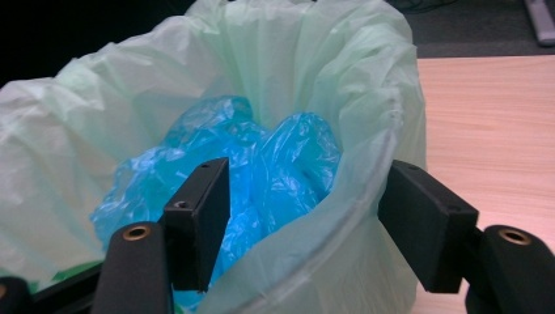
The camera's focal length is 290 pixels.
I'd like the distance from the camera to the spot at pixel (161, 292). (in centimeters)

5 centimeters

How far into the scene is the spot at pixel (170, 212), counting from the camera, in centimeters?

7 centimeters

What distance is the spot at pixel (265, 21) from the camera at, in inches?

8 inches

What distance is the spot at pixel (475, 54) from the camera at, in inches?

53 inches

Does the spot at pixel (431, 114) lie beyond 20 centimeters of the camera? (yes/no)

yes

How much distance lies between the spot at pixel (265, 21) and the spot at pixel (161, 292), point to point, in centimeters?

19 centimeters

